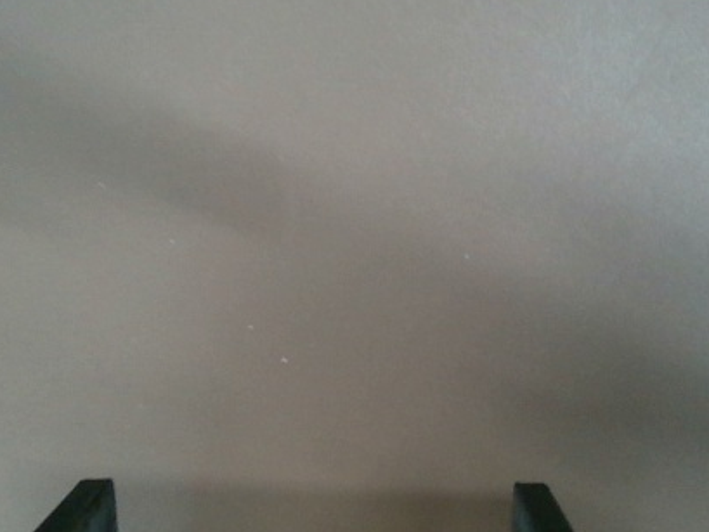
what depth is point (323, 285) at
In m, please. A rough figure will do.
It's roughly 0.34 m from the lens.
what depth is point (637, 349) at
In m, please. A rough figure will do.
0.36 m.
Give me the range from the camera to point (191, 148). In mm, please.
Maybe 317 mm.
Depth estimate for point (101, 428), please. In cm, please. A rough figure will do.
It's 37 cm away.
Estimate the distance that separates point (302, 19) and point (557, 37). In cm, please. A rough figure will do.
Approximately 11 cm.
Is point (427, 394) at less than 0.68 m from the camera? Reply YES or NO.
YES
